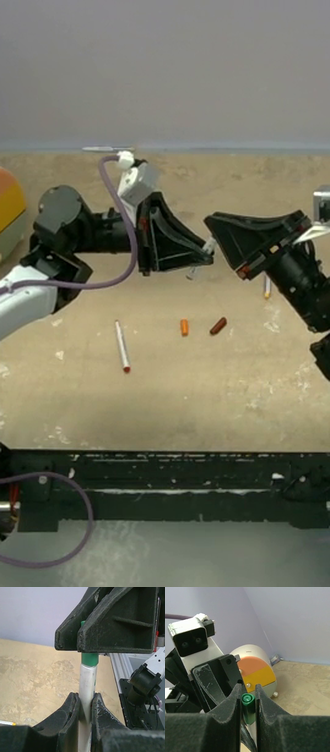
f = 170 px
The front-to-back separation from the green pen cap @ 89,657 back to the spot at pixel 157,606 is 2.4 centimeters.
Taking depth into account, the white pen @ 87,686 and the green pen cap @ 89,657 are 2.3 centimeters apart.
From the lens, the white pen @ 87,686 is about 12.4 centimeters away.
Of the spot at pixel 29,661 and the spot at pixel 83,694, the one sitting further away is the spot at pixel 29,661.
